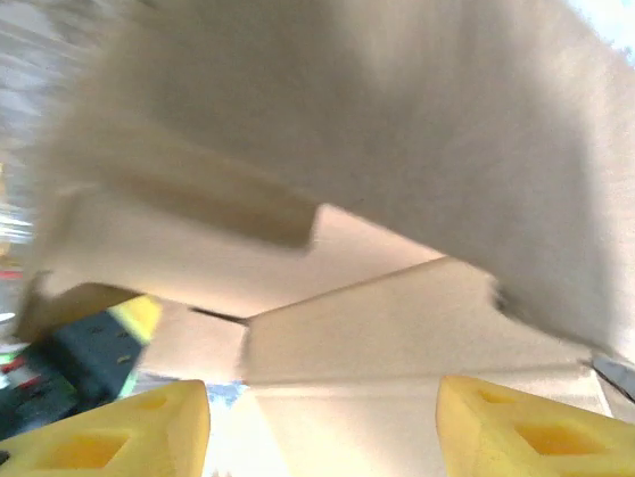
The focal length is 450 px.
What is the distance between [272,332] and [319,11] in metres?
0.25

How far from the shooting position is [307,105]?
12.2 cm

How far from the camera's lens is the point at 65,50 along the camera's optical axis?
467 millimetres

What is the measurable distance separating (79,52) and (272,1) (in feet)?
1.50

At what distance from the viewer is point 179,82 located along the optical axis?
0.385 feet

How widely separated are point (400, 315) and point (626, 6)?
10.99 inches

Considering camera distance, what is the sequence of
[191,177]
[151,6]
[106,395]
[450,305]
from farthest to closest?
[106,395] > [450,305] > [191,177] > [151,6]

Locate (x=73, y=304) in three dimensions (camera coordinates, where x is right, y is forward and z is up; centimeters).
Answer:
(-15.7, 28.4, -4.2)

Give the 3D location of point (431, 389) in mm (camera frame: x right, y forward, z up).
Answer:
(57, 222, -75)

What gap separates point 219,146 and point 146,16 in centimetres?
3.8

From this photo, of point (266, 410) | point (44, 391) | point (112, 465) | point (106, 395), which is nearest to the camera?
point (112, 465)

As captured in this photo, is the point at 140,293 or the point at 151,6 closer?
the point at 151,6

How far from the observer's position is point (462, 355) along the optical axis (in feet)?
0.68

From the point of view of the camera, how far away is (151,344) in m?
0.33

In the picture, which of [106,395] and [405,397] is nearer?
[405,397]

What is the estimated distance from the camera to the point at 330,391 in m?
0.28

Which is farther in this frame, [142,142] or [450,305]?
[450,305]

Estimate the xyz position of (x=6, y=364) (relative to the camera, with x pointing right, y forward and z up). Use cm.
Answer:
(-18.1, 25.6, -7.3)

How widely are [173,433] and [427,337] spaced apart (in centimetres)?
16.9

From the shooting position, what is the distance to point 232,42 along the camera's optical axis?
0.11 meters

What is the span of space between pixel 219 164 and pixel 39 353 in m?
0.22

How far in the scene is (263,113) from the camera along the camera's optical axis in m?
0.12

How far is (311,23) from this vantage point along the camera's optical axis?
113 millimetres
